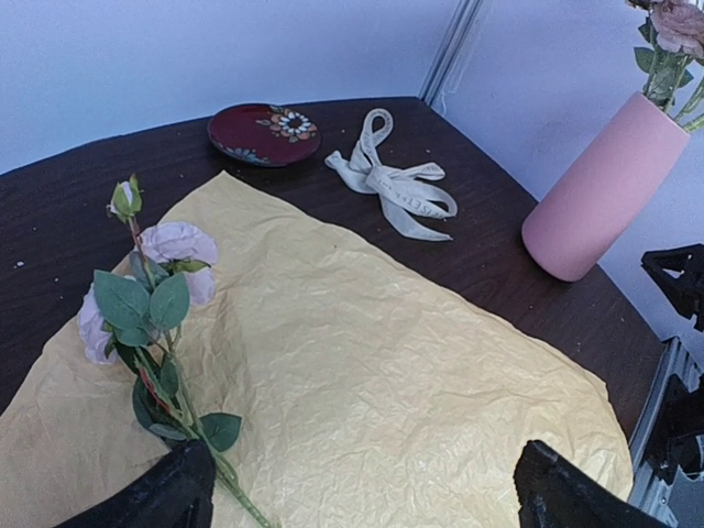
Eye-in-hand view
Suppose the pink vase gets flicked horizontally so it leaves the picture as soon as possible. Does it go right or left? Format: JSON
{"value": "right"}
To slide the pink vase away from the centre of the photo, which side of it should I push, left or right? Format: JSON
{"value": "left"}
